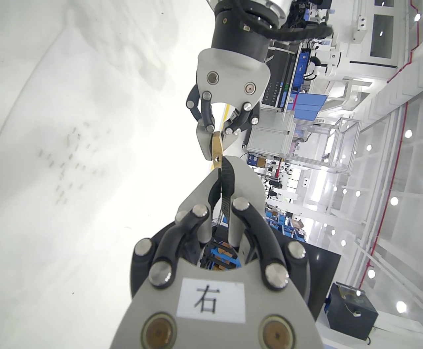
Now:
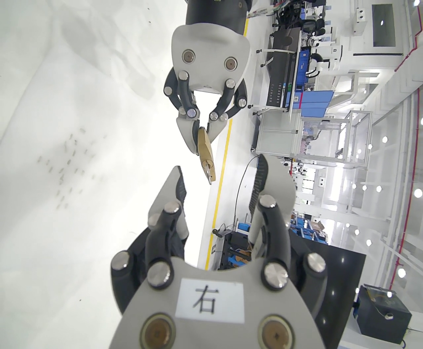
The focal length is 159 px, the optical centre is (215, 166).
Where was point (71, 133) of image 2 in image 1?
[75, 126]
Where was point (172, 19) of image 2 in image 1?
[184, 12]
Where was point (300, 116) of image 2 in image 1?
[293, 118]
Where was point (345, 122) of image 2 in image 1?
[334, 128]
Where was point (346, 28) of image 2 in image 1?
[346, 34]
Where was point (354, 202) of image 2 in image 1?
[334, 204]
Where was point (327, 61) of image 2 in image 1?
[325, 66]
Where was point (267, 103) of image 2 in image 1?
[263, 102]
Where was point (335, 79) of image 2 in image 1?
[330, 84]
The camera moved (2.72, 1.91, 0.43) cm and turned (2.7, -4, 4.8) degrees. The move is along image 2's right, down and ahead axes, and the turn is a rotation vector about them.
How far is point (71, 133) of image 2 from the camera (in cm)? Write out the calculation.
In image 1: (75, 126)
Lens distortion: too large to triangulate
Depth ≈ 21.5 cm
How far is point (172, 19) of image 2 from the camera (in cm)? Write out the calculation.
In image 1: (184, 12)
Lens distortion: too large to triangulate
Depth ≈ 33.1 cm
